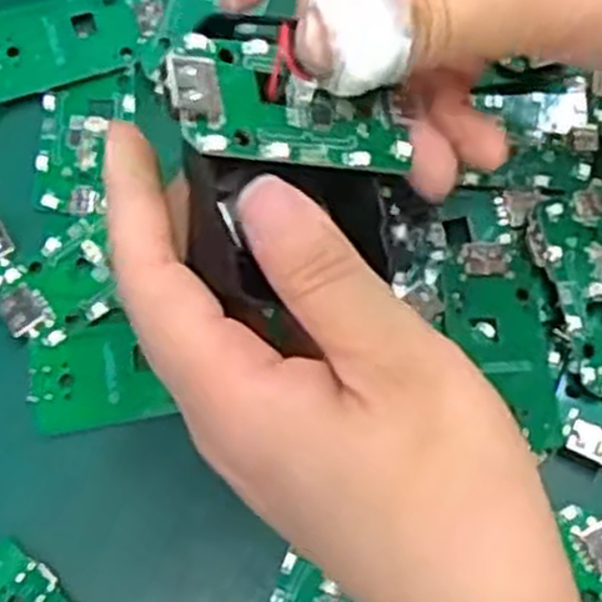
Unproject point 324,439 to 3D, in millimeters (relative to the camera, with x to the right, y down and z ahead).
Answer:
(4, 26, 182)

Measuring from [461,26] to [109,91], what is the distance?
148 millimetres

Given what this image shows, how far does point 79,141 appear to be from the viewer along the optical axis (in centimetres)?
32.0

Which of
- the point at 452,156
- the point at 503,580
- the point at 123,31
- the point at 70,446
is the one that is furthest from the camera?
the point at 123,31

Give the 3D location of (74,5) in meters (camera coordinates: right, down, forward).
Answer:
(-0.077, -0.101, 0.329)

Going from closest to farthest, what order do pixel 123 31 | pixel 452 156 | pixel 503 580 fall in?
pixel 503 580 < pixel 452 156 < pixel 123 31

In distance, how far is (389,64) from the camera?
8.62 inches

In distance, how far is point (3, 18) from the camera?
1.061 feet

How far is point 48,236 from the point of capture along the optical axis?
0.306 metres

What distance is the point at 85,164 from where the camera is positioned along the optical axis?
0.318m

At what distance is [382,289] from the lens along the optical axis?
200 mm

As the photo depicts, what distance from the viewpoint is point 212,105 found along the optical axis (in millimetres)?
208

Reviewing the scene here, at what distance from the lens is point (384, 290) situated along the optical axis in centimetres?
19.9

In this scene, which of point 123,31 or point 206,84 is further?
point 123,31

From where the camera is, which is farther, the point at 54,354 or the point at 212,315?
the point at 54,354

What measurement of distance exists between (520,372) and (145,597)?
0.129 metres

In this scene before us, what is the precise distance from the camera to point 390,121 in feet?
0.772

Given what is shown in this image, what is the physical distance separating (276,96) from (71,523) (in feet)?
0.470

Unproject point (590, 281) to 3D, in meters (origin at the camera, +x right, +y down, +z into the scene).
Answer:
(0.087, -0.006, 0.294)

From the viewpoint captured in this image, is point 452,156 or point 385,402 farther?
point 452,156

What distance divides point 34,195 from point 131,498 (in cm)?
10.4
